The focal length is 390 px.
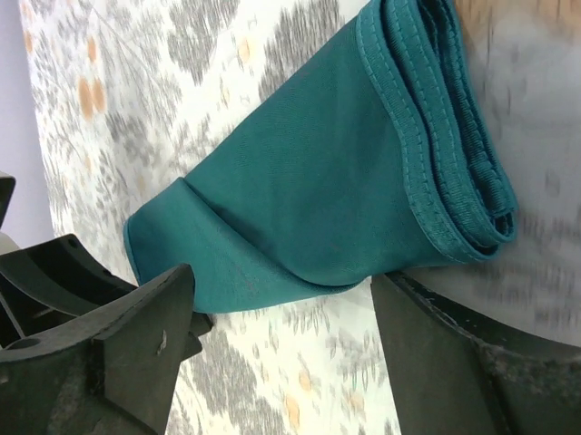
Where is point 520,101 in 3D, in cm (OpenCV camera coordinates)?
(6.3, -3.2, 10.7)

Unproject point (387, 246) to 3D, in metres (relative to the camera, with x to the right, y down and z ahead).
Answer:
(0.032, 0.010, 0.132)

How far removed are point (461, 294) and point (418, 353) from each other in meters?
0.041

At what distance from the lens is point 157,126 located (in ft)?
0.893

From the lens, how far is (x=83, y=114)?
0.389m

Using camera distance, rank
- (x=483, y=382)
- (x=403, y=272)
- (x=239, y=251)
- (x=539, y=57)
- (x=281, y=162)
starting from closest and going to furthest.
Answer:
(x=483, y=382) → (x=539, y=57) → (x=403, y=272) → (x=281, y=162) → (x=239, y=251)

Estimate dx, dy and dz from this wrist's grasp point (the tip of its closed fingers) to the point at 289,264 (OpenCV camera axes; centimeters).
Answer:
(0.2, 0.0, 2.3)

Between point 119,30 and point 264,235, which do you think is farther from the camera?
point 119,30

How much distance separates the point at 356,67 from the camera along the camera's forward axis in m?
0.128

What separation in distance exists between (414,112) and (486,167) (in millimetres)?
25

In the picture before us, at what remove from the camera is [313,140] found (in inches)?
5.89

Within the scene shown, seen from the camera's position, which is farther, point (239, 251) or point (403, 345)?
point (239, 251)

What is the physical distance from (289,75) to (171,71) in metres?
0.109

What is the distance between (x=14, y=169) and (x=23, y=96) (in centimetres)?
11.2

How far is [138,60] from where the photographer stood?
27.6 cm

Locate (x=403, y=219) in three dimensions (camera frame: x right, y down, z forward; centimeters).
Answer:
(3.6, 0.1, 12.6)

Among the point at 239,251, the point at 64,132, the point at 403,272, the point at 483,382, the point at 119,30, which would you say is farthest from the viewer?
the point at 64,132

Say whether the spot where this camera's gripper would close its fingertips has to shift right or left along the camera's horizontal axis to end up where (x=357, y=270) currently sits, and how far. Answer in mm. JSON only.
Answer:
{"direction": "right", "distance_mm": 27}

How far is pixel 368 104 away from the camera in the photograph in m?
0.128

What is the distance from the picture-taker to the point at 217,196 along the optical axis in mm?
206

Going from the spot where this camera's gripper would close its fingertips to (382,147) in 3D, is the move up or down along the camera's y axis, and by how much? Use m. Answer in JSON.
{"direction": "up", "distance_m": 0.043}

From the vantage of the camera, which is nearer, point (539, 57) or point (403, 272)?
point (539, 57)

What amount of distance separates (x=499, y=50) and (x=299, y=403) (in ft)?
0.606

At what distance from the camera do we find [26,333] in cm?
20.4

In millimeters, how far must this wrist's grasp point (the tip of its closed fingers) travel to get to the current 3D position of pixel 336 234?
24

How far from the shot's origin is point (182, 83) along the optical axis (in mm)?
237

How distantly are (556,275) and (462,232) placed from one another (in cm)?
2.8
